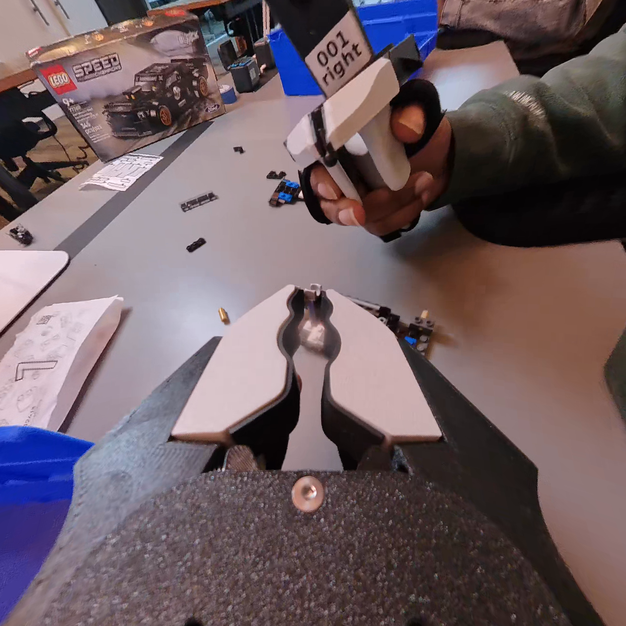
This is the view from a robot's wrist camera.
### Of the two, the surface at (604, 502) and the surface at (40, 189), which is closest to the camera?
the surface at (604, 502)

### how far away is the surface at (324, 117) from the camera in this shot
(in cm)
10.8 cm

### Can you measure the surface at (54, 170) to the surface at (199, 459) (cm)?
335.4 cm

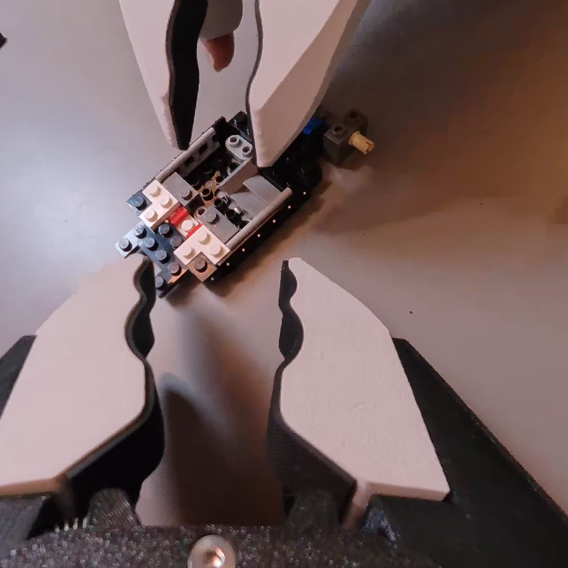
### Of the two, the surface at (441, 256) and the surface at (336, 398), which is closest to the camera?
the surface at (336, 398)

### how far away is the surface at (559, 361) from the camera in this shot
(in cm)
13.7 cm

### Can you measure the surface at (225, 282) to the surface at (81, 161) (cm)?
10.1 cm

